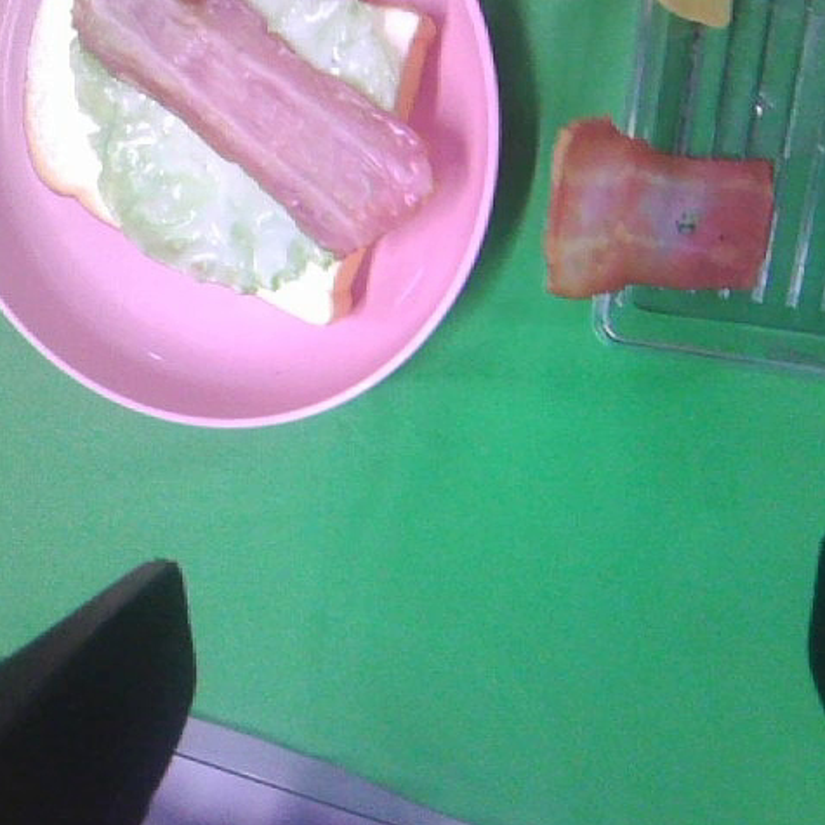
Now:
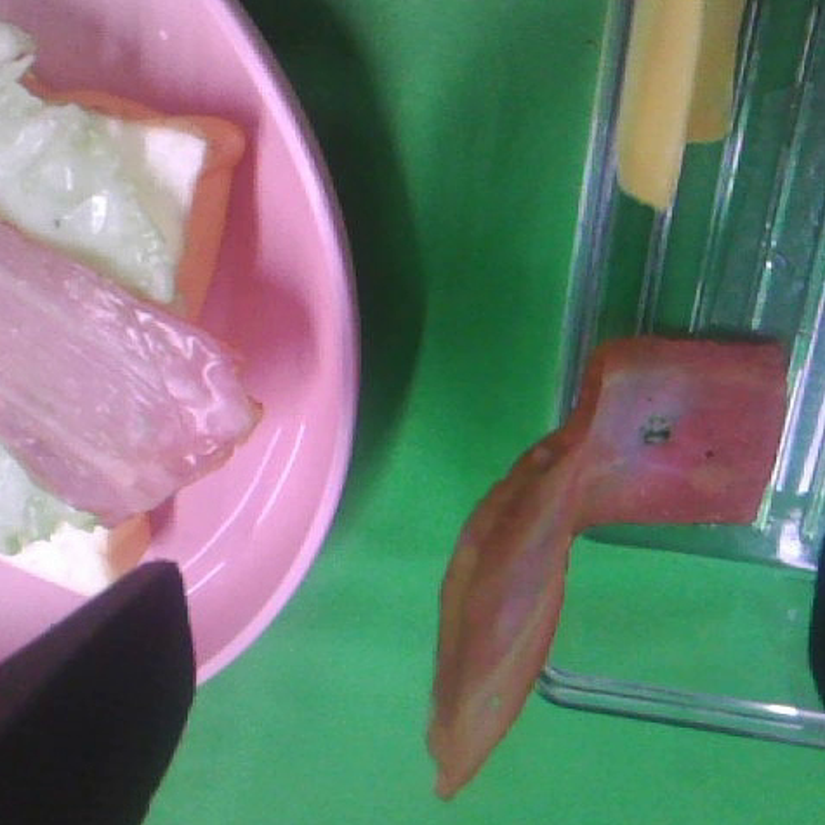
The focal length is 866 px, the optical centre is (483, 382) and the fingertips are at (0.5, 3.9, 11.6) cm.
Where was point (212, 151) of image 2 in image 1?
[421, 25]
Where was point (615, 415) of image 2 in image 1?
[659, 209]
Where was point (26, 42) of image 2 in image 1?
out of view
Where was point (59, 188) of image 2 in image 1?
[338, 39]
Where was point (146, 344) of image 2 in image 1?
[375, 136]
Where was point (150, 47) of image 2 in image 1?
out of view
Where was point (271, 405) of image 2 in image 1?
[435, 215]
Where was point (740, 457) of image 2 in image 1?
[742, 239]
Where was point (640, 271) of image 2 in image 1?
[676, 114]
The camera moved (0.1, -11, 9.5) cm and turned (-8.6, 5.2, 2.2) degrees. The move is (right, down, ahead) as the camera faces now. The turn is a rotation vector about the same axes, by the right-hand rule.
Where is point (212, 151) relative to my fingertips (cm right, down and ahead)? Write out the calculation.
Same point in image 1: (421, 25)
Lens distortion: small
Without the rotation = (421, 25) rotated by (8.6, -5.2, -2.2) degrees = (315, -139)
Parallax in y = -139 - 151 = -290 px
Pixels from centre = -139 - 382 = -521 px
Depth = (focal length × move down - pixels from centre × move ahead) / parallax = (866 × (-11) - (-521) × 9.5) / (-290) = (-9526 - (-4949.5)) / (-290) = -4576.5 / (-290) = 15.8 cm
Right of the camera = (x - centre x) × depth / focal length = (212 - 483) × 15.8 / 866 = -4.9 cm
Down from the camera = (y - centre y) × depth / focal length = (151 - 382) × 15.8 / 866 = -4.2 cm
Offset = (right, down, depth) - fingertips = (-4.9, -4.2, 15.8) - (0.5, 3.9, 11.6) = (-5.4, -8.1, 4.2) cm
If I closed now, would that point be between the fingertips? no
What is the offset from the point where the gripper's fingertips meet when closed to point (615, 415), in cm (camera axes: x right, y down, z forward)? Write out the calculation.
Same point in image 1: (659, 209)
Lens distortion: small
Without the rotation = (659, 209) rotated by (8.6, -5.2, -2.2) degrees = (575, 67)
Parallax in y = 67 - 415 = -348 px
Pixels from centre = 67 - 382 = -315 px
Depth = (focal length × move down - pixels from centre × move ahead) / parallax = (866 × (-11) - (-315) × 9.5) / (-348) = (-9526 - (-2992.5)) / (-348) = -6533.5 / (-348) = 18.8 cm
Right of the camera = (x - centre x) × depth / focal length = (615 - 483) × 18.8 / 866 = 2.9 cm
Down from the camera = (y - centre y) × depth / focal length = (415 - 382) × 18.8 / 866 = 0.7 cm
Offset = (right, down, depth) - fingertips = (2.9, 0.7, 18.8) - (0.5, 3.9, 11.6) = (2.4, -3.2, 7.2) cm
If I closed now, would that point be between the fingertips? no
